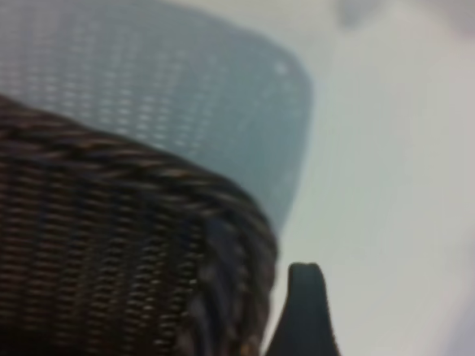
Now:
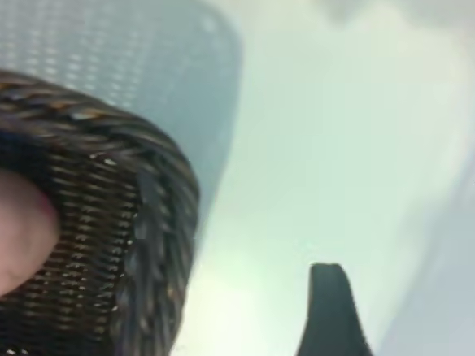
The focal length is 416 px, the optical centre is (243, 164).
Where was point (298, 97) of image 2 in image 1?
[370, 142]
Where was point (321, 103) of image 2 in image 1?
[394, 148]
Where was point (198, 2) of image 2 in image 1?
[269, 45]
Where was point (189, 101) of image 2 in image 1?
[257, 144]
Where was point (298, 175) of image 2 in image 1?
[367, 221]
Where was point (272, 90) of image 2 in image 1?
[342, 134]
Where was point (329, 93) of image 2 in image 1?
[403, 138]
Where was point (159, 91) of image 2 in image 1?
[226, 134]
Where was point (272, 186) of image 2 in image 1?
[338, 231]
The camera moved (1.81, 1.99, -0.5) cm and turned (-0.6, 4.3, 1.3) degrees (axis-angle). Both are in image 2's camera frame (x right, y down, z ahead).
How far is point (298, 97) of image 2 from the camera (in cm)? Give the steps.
Match in image 1: (370, 142)
Lens distortion: small
Without the rotation = (370, 142) rotated by (0.6, -4.3, -1.3) degrees = (336, 136)
Disparity in y = 136 - 97 = 39 px
Pixels from centre = 136 - 164 = -28 px
Depth = (focal length · move down - pixels from centre · move ahead) / disparity = (416 · 1.99 - (-28) · (-0.5)) / 39 = (827.84 - 14) / 39 = 813.84 / 39 = 20.9 cm
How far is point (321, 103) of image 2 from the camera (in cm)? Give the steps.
Match in image 1: (394, 148)
Lens distortion: small
Without the rotation = (394, 148) rotated by (0.6, -4.3, -1.3) degrees = (359, 141)
Disparity in x = 359 - 321 = 38 px
Pixels from centre = 359 - 243 = 116 px
Depth = (focal length · move right - pixels from centre · move ahead) / disparity = (416 · 1.81 - 116 · (-0.5)) / 38 = (752.96 - (-58)) / 38 = 810.96 / 38 = 21.3 cm
